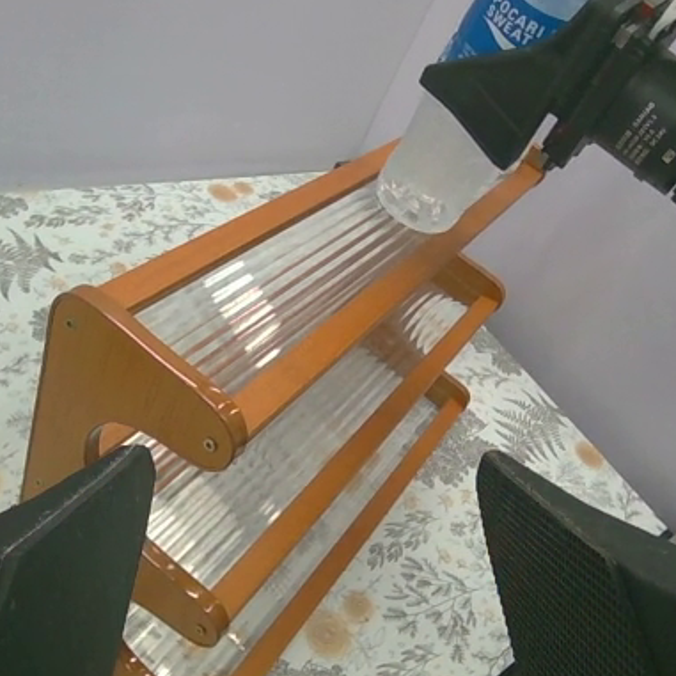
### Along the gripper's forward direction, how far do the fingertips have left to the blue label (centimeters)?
The forward offset of the blue label from the gripper's fingertips along the gripper's axis is 32.4 centimetres.

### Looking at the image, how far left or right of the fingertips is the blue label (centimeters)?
The off-center distance of the blue label from the gripper centerline is 10.4 centimetres to the right.

